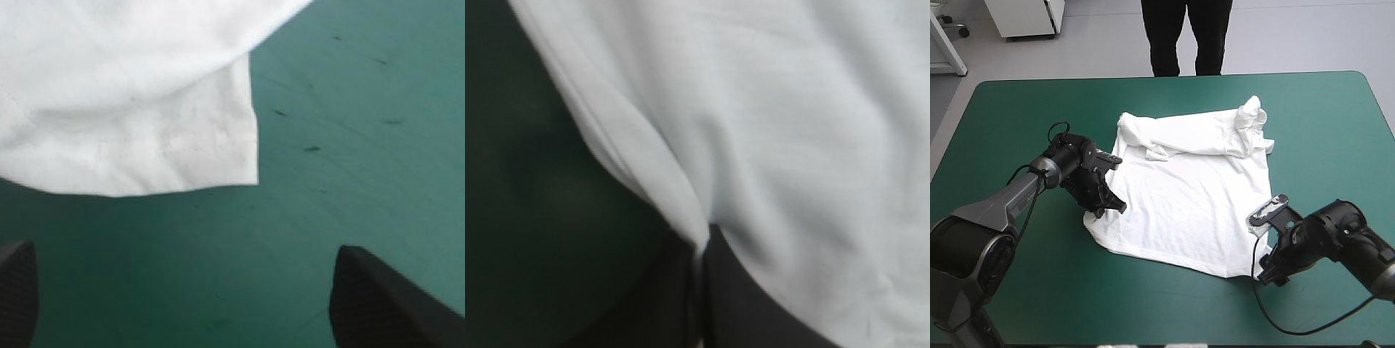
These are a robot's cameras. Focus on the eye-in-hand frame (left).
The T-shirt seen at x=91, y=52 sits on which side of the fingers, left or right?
I'm going with left.
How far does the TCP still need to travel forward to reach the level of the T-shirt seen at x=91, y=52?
Looks like 6.7 centimeters.
